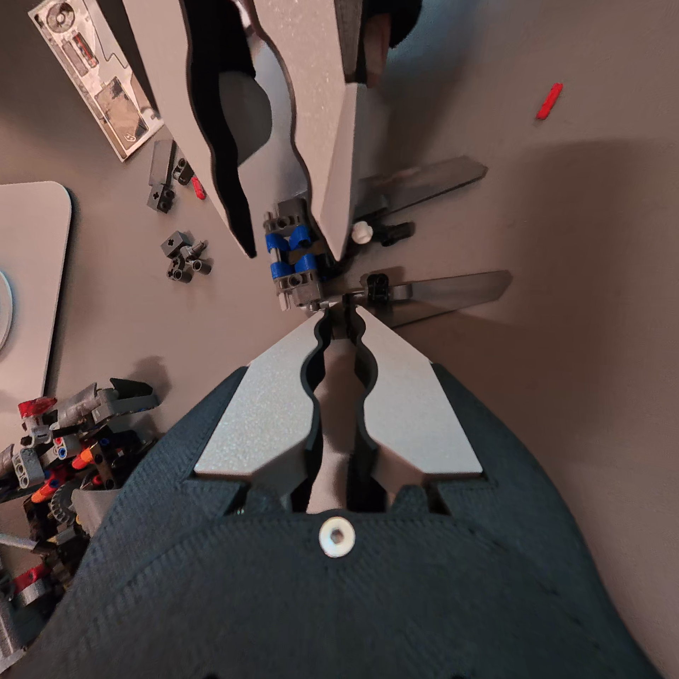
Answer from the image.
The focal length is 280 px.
> Out of the spot at pixel [133, 33] and the spot at pixel [616, 418], which one is the farther away?
the spot at pixel [616, 418]
> Which one is deeper in the image, the spot at pixel [84, 382] or the spot at pixel [615, 476]?
the spot at pixel [84, 382]
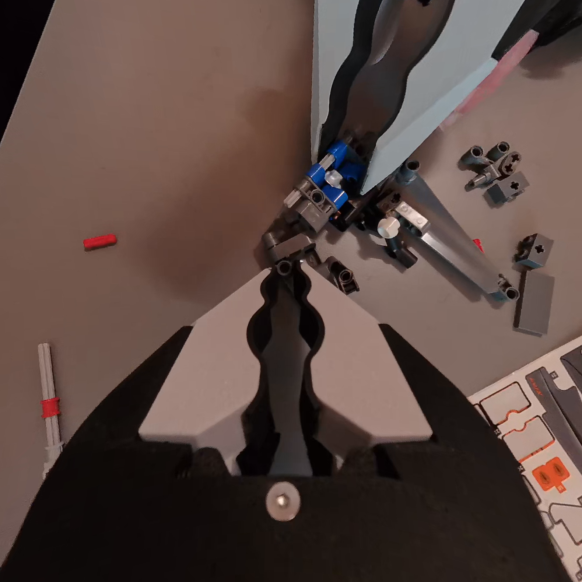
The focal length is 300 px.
> Out of the spot at pixel [409, 59] and the spot at pixel [296, 411], which one is the farther away?
the spot at pixel [409, 59]
> Which one is deeper in the image, the spot at pixel [167, 350] or the spot at pixel [522, 142]?
the spot at pixel [522, 142]
